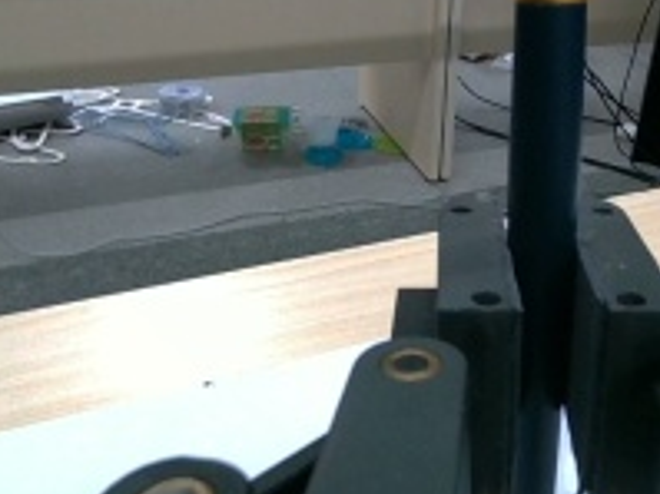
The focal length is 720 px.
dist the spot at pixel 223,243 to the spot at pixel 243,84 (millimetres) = 931
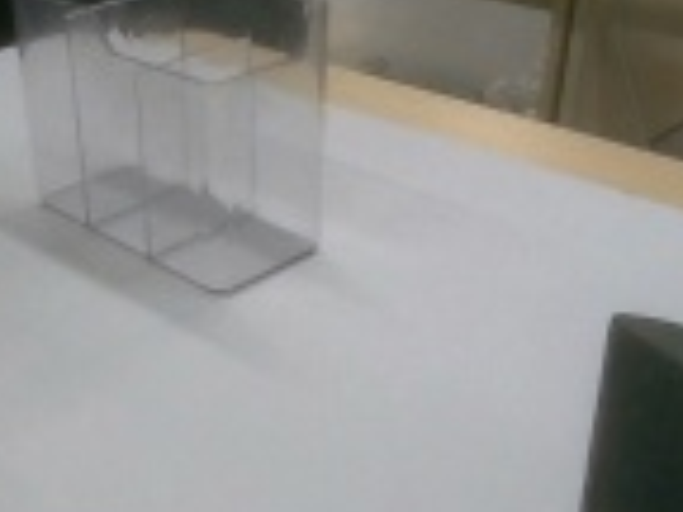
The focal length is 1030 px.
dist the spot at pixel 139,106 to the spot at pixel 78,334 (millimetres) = 89
